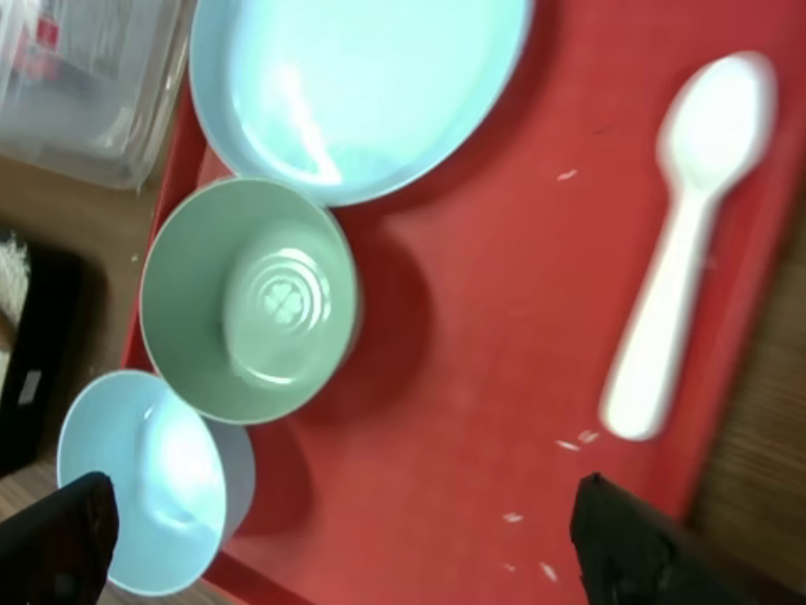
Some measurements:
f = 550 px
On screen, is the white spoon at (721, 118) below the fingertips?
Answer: no
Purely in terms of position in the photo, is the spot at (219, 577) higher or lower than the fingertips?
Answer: lower
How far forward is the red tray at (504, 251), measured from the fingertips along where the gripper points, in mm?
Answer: 173mm
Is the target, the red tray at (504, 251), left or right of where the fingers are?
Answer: right
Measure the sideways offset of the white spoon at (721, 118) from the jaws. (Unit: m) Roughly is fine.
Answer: right by 0.15m
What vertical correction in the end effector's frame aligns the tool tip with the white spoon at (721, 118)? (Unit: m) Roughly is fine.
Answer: up by 0.05m
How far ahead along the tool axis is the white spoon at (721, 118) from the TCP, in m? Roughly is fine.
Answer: 0.16m
